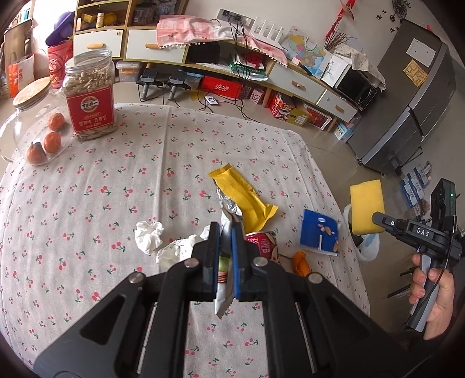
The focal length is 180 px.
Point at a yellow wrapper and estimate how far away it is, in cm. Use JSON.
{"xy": [241, 197], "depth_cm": 27.6}
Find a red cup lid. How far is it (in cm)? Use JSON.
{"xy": [263, 243], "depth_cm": 20.7}
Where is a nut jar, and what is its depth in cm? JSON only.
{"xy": [89, 95], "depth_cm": 19.3}
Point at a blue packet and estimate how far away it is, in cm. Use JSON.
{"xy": [317, 232], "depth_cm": 28.3}
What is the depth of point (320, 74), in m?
1.100
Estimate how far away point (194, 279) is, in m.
0.067
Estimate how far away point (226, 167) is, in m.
0.314
